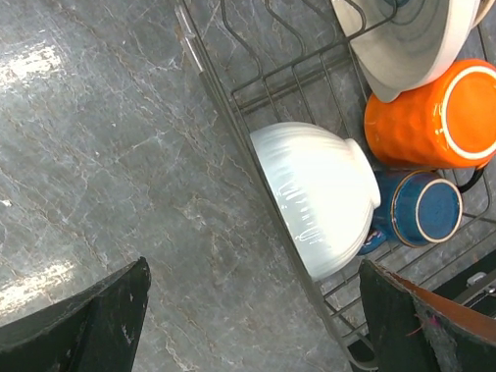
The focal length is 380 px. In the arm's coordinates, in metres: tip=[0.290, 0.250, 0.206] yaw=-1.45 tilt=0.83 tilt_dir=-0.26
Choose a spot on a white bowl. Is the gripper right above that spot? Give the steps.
White bowl: pixel (321, 178)
Spot straight below the gripper: (172, 220)
Offset right in the picture ≈ 0.071 m
Offset up in the picture ≈ 0.035 m
Picture right, in the arm's axes = (cos(yaw), sin(yaw)) = (cos(-1.45), sin(-1.45)) = (0.121, -0.993)
Picture up, in the arm's axes = (-sin(yaw), cos(yaw)) = (0.993, 0.121)
Move = offset right · picture right + offset up · picture up = 0.071 · (0.121, -0.993) + 0.035 · (0.993, 0.121) = (0.043, -0.066) m
Goal = tip + move = (0.290, 0.250) + (0.043, -0.066) = (0.333, 0.184) m
Distance to move = √(0.043² + (-0.066)²) = 0.079 m
Lined up (within 0.02 m)? 0.079 ≥ 0.02, so no
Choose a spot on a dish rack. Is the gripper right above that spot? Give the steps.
Dish rack: pixel (266, 44)
Spot straight below the gripper: (172, 220)
Offset right in the picture ≈ 0.085 m
Offset up in the picture ≈ 0.151 m
Picture right, in the arm's axes = (cos(yaw), sin(yaw)) = (cos(-1.45), sin(-1.45)) = (0.121, -0.993)
Picture up, in the arm's axes = (-sin(yaw), cos(yaw)) = (0.993, 0.121)
Move = offset right · picture right + offset up · picture up = 0.085 · (0.121, -0.993) + 0.151 · (0.993, 0.121) = (0.160, -0.066) m
Goal = tip + move = (0.290, 0.250) + (0.160, -0.066) = (0.450, 0.184) m
Distance to move = √(0.160² + (-0.066)²) = 0.173 m
Lined up (within 0.02 m)? 0.173 ≥ 0.02, so no
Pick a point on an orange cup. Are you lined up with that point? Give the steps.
Orange cup: pixel (449, 123)
Spot straight below the gripper: (172, 220)
Offset right in the picture ≈ 0.188 m
Offset up in the picture ≈ 0.074 m
Picture right, in the arm's axes = (cos(yaw), sin(yaw)) = (cos(-1.45), sin(-1.45)) = (0.121, -0.993)
Picture up, in the arm's axes = (-sin(yaw), cos(yaw)) = (0.993, 0.121)
Move = offset right · picture right + offset up · picture up = 0.188 · (0.121, -0.993) + 0.074 · (0.993, 0.121) = (0.096, -0.178) m
Goal = tip + move = (0.290, 0.250) + (0.096, -0.178) = (0.386, 0.072) m
Distance to move = √(0.096² + (-0.178)²) = 0.202 m
Lined up (within 0.02 m)? 0.202 ≥ 0.02, so no
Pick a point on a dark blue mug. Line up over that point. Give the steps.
Dark blue mug: pixel (419, 214)
Spot straight below the gripper: (172, 220)
Offset right in the picture ≈ 0.168 m
Offset up in the picture ≈ 0.006 m
Picture right, in the arm's axes = (cos(yaw), sin(yaw)) = (cos(-1.45), sin(-1.45)) = (0.121, -0.993)
Picture up, in the arm's axes = (-sin(yaw), cos(yaw)) = (0.993, 0.121)
Move = offset right · picture right + offset up · picture up = 0.168 · (0.121, -0.993) + 0.006 · (0.993, 0.121) = (0.026, -0.166) m
Goal = tip + move = (0.290, 0.250) + (0.026, -0.166) = (0.316, 0.084) m
Distance to move = √(0.026² + (-0.166)²) = 0.168 m
Lined up to begin with (within 0.02 m)? 0.168 ≥ 0.02, so no
